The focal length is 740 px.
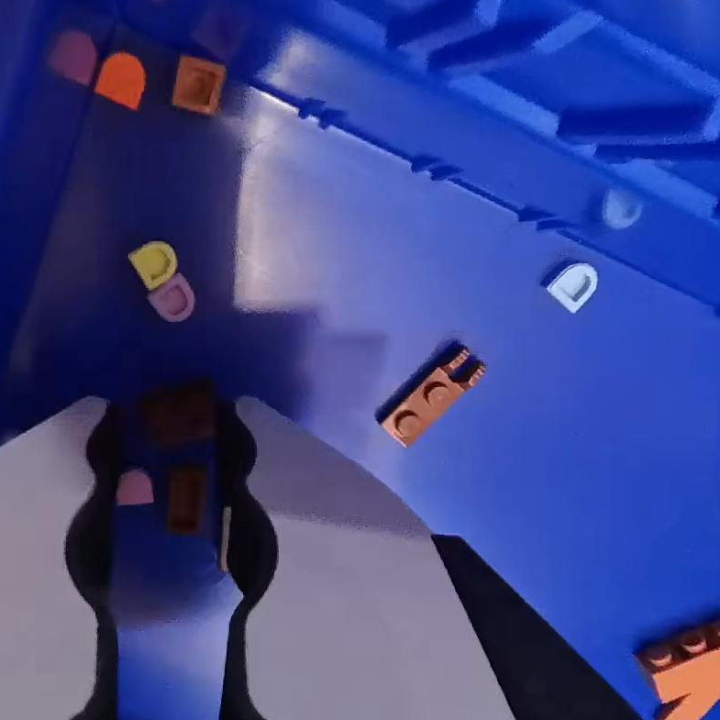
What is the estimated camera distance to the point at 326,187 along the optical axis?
145 mm

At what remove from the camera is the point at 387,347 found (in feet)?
0.516

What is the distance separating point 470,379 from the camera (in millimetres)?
158

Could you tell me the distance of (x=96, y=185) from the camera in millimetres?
134

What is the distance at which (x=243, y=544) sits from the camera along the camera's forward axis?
0.338 feet

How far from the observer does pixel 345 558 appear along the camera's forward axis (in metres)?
0.092

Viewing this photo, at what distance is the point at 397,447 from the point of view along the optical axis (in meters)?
0.164

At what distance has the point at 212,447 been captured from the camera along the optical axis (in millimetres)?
151
